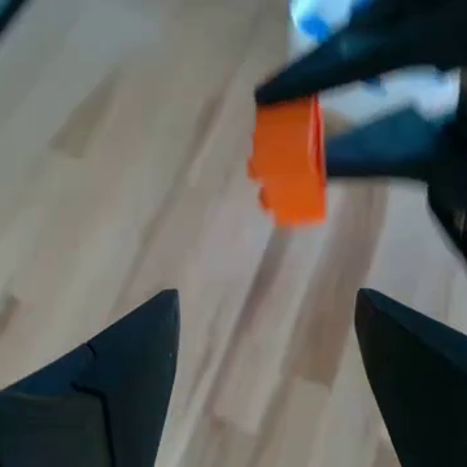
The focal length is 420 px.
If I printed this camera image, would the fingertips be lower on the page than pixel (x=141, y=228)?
yes
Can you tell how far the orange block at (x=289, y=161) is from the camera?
14.3 cm
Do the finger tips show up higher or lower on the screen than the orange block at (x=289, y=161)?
lower
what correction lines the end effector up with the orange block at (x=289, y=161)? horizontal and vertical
0.8 cm right; 2.9 cm up
